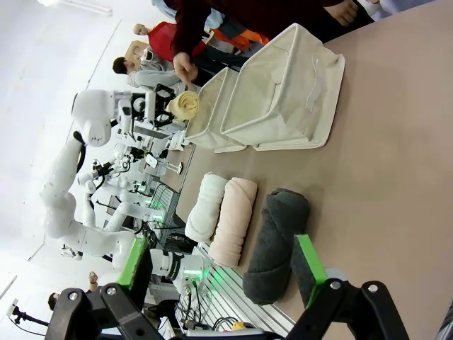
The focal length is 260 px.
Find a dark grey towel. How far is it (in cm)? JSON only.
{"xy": [285, 212], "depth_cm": 41.8}
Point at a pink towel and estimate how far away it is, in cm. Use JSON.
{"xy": [225, 248], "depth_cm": 58.7}
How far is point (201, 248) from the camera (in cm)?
117.7
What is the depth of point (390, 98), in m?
0.35
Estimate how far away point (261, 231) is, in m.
0.45
